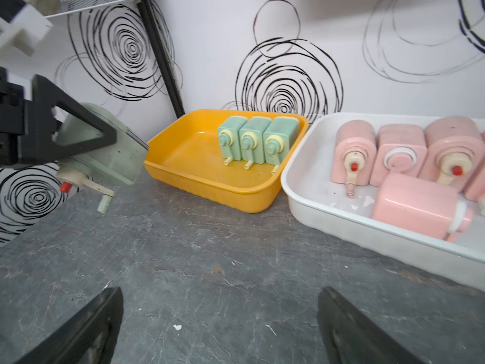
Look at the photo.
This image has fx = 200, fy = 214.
Determine how far the end effector tips are from the pale green sharpener at x=280, y=135. 0.338 m.
Determine how far the end effector tips are from the white tray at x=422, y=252. 0.243 m.
